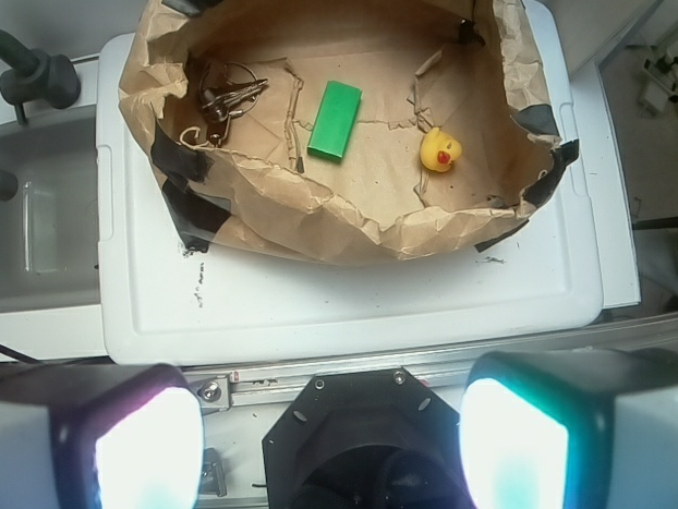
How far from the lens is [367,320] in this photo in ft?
0.94

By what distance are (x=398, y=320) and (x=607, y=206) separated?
20.4 cm

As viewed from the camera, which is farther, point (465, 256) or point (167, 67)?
point (465, 256)

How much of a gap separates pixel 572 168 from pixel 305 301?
0.25 metres

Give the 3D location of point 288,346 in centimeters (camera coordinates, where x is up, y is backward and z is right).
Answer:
(-7.2, -28.2, -4.0)

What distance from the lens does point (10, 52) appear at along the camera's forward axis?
254 mm

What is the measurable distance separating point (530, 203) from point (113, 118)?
332 mm

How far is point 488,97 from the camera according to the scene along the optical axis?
0.973 ft

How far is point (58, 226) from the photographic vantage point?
0.31 metres

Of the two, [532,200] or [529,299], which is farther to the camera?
[529,299]

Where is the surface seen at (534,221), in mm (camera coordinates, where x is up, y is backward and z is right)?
(27, -297, 161)

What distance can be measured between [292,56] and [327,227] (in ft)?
0.66

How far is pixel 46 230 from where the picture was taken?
12.16 inches

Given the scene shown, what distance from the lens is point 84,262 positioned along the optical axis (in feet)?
1.00

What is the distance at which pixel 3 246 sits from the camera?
30.7 centimetres

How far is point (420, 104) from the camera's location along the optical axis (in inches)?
11.82

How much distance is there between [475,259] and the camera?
293 mm

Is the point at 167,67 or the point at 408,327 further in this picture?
the point at 408,327

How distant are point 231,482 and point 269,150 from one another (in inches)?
10.60

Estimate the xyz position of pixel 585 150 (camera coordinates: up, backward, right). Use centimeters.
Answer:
(8.9, -30.4, 21.2)

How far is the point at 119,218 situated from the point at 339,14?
25.3 cm
